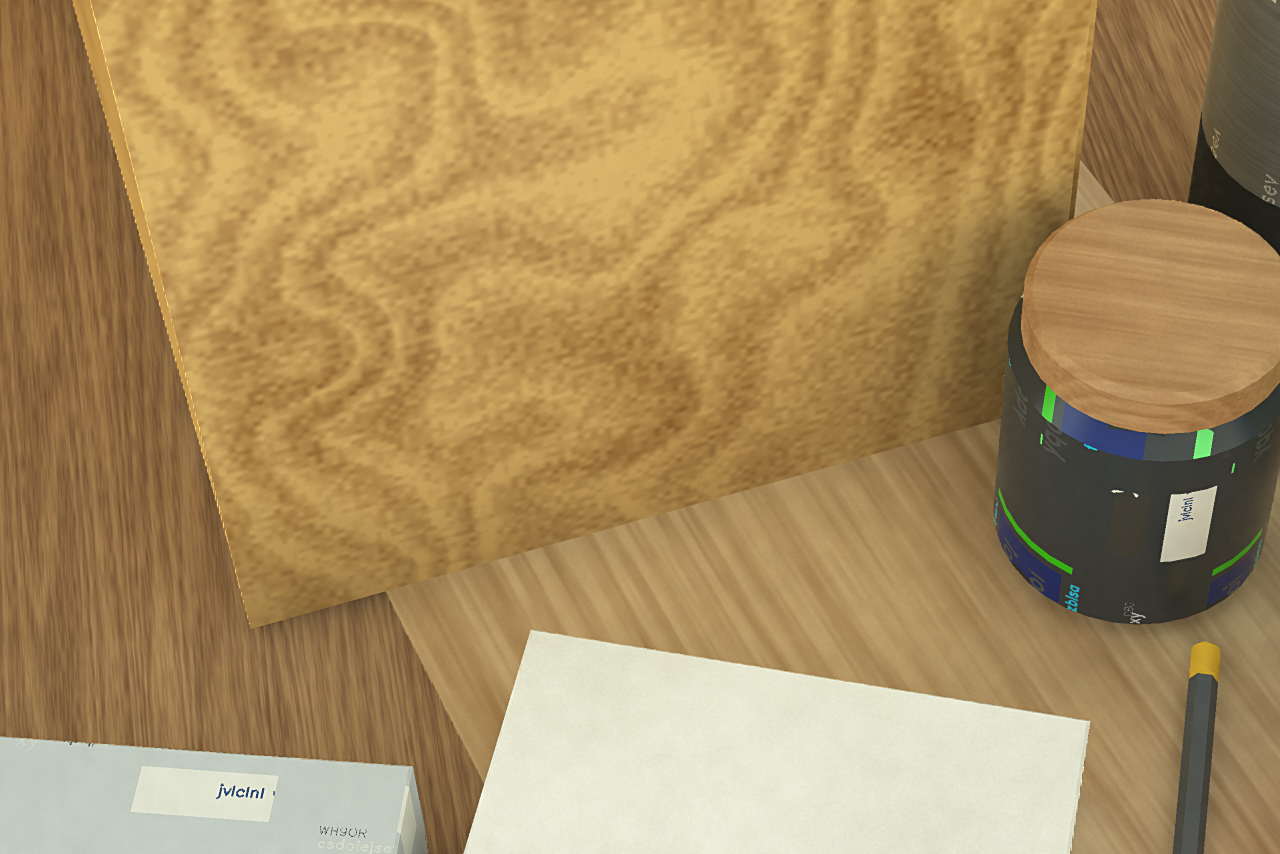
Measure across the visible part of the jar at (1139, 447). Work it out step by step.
True span ≈ 10.9 cm
Opposite edges: (1124, 622), (1161, 200)
Span in pixels = sqrt((1161 - 1124)^2 + (622 - 200)^2) = 424 px
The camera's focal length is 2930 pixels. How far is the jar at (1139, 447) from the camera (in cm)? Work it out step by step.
Distance = focal length * true span / span in pixels = 2930 * 10.9 / 424 = 75.3 cm
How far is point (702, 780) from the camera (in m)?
0.698
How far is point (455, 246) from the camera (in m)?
0.686
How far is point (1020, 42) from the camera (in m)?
0.694
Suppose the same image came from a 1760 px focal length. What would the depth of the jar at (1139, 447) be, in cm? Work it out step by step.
Distance = focal length * true span / span in pixels = 1760 * 10.9 / 424 = 45.2 cm
